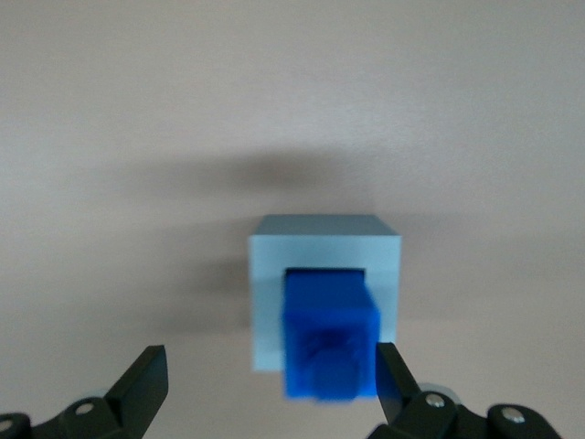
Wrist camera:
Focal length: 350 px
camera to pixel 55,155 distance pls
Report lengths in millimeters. 289 millimeters
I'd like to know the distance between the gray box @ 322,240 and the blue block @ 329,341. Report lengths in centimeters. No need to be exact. 6 centimeters
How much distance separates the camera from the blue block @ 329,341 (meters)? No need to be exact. 0.17 meters
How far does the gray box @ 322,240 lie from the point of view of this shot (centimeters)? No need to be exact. 21 centimeters
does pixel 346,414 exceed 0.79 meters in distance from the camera No
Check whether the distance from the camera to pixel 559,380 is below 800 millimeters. Yes
